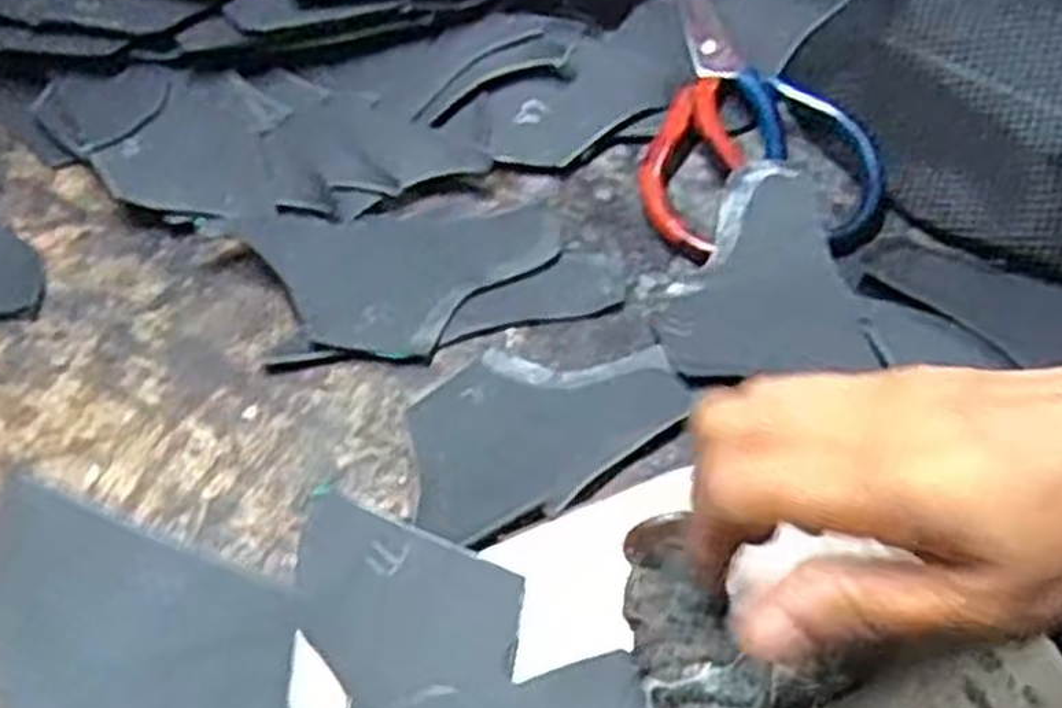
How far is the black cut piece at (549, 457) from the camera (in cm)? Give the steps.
Endpoints: (417, 499), (692, 393)
Physical size ≈ 11.3 cm
Apparent size = √((692 - 417)² + (499 - 393)²) = 295 px
Focal length ≈ 1070 px
Depth = focal length × physical size / apparent size = 1070 × 11.3 / 295 = 41.0 cm
